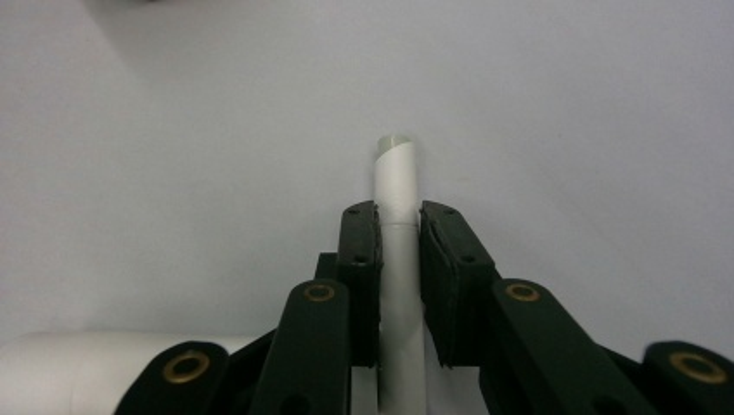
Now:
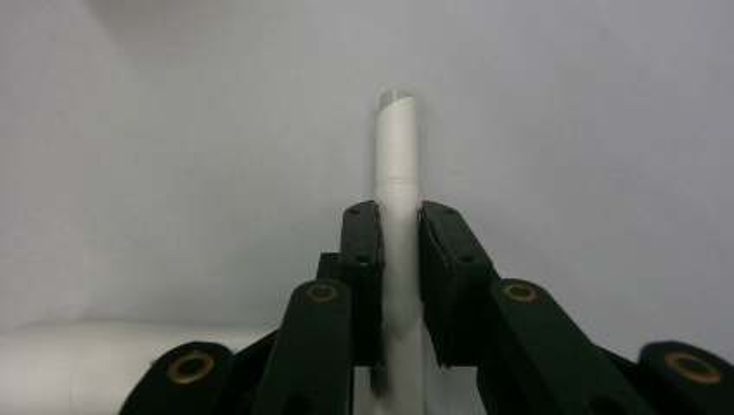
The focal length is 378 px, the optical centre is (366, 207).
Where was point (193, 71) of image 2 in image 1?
[198, 86]
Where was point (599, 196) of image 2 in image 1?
[603, 198]
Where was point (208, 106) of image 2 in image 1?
[213, 119]
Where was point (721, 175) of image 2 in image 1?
[725, 175]
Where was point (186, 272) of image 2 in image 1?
[189, 282]
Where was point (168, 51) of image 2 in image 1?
[175, 67]
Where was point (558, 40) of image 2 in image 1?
[554, 48]
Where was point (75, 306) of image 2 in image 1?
[79, 318]
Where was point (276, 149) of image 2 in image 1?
[279, 159]
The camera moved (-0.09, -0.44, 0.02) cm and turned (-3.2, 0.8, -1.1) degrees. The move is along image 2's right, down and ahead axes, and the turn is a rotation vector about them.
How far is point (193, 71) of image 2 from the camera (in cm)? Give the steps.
Same point in image 1: (198, 86)
Lens distortion: small
Without the rotation = (198, 86) rotated by (3.2, -0.8, 1.1) degrees = (191, 58)
Parallax in y = 58 − 71 = -13 px
Pixels from centre = 58 − 207 = -149 px
Depth = (focal length × move down − pixels from centre × move ahead) ÷ parallax = (378 × (-0.44) − (-149) × 0.02) ÷ (-13) = (-166.32 − (-2.98)) ÷ (-13) = -163.34 ÷ (-13) = 12.6 cm
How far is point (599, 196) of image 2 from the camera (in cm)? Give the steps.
Same point in image 1: (603, 198)
Lens distortion: small
Without the rotation = (603, 198) rotated by (3.2, -0.8, 1.1) degrees = (597, 181)
Parallax in y = 181 − 196 = -15 px
Pixels from centre = 181 − 207 = -26 px
Depth = (focal length × move down − pixels from centre × move ahead) ÷ parallax = (378 × (-0.44) − (-26) × 0.02) ÷ (-15) = (-166.32 − (-0.52)) ÷ (-15) = -165.8 ÷ (-15) = 11.1 cm
